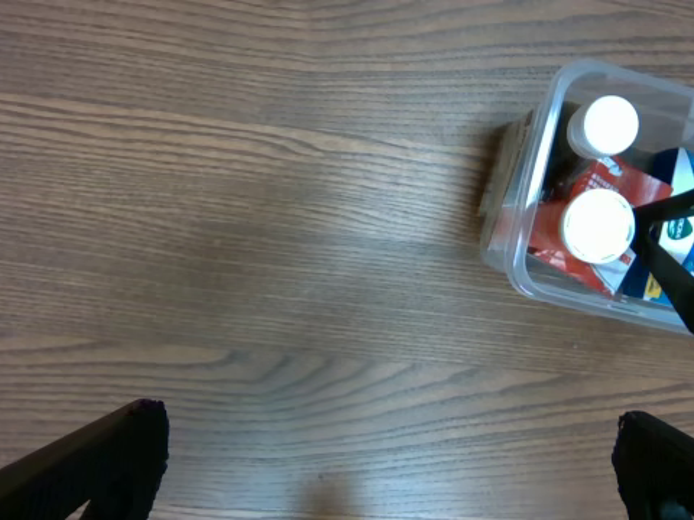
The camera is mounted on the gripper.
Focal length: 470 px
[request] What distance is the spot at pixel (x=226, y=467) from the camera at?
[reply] 13.9 in.
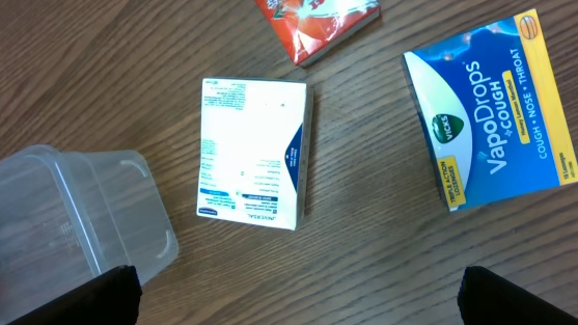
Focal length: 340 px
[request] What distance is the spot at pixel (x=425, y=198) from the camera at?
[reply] 10.1 in.
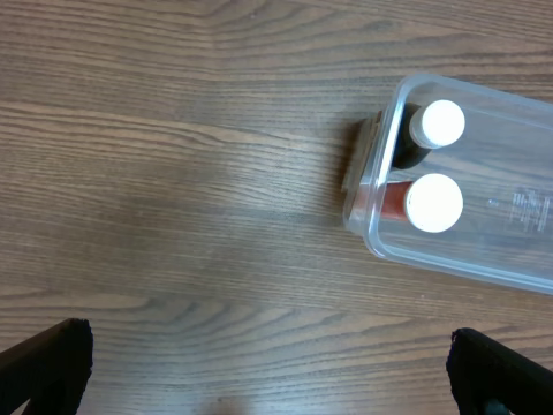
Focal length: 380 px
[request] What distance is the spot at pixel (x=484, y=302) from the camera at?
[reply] 14.9 in.
